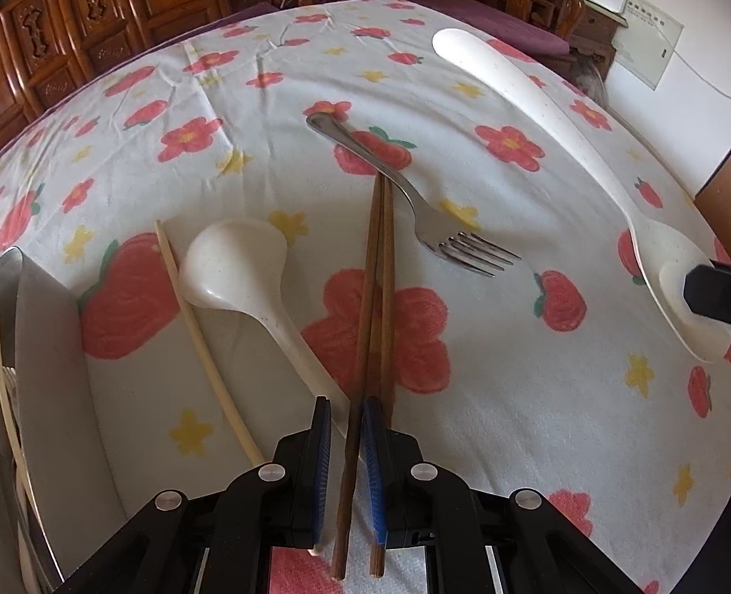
i need the depth for the surface at x=166, y=373
Answer: Roughly 13.3 centimeters.
Which one is more distant from the lens: the surface at x=367, y=554 or the surface at x=138, y=301?
Answer: the surface at x=138, y=301
Depth comparison between the surface at x=423, y=274 and the surface at x=193, y=352: which is farther?
Answer: The surface at x=423, y=274, I'd say.
What's the range from the camera to the surface at x=533, y=375?
Answer: The camera is 13.8 centimeters from the surface at x=533, y=375.
I'd like the distance from the camera to the surface at x=573, y=222.
Answer: It's about 18.4 centimeters away.
How far would I have to move to get from the surface at x=533, y=375 to the surface at x=573, y=222 in a straight line?
Answer: About 11.1 centimeters apart.
